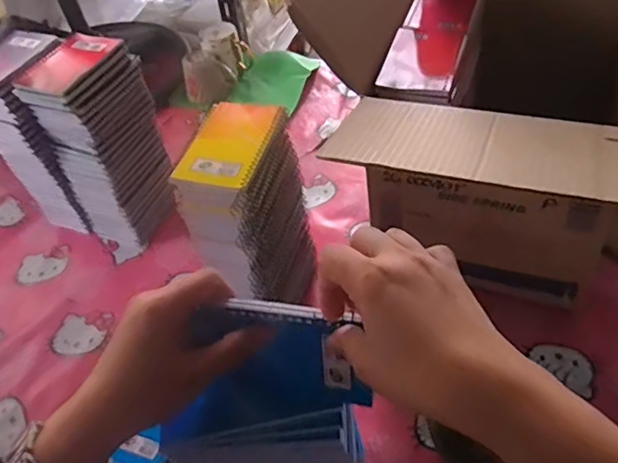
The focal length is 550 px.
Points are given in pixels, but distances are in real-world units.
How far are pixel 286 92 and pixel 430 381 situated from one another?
929 millimetres

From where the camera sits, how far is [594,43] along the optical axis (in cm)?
74.1

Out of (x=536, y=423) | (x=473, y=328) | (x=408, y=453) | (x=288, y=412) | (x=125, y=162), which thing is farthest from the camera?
(x=125, y=162)

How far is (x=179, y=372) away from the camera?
0.342 meters

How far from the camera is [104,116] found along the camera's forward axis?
75.1 cm

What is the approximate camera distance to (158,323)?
345 millimetres

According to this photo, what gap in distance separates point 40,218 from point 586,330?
34.18 inches

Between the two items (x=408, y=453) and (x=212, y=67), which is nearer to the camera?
(x=408, y=453)

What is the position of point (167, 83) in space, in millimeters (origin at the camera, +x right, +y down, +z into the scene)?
(-301, -317, 1181)

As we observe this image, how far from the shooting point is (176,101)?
1.114 m

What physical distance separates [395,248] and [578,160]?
0.754ft

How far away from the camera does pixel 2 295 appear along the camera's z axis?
0.847m

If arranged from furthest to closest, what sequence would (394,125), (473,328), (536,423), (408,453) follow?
(408,453) > (394,125) > (473,328) > (536,423)

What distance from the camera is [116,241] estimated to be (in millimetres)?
886

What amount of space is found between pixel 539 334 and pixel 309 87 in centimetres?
66.5

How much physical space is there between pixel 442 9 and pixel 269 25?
27.57 inches

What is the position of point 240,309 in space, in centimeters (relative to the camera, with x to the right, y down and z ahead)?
(-4.5, 5.2, 36.5)

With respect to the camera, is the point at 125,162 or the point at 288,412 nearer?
the point at 288,412

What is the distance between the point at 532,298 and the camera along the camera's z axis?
71.9cm

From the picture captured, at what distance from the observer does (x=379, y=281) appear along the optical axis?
0.929 feet

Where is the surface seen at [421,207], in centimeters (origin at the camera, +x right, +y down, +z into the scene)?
(14.1, -3.0, 67.6)

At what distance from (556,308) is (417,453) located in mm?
269

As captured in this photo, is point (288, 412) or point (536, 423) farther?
point (288, 412)
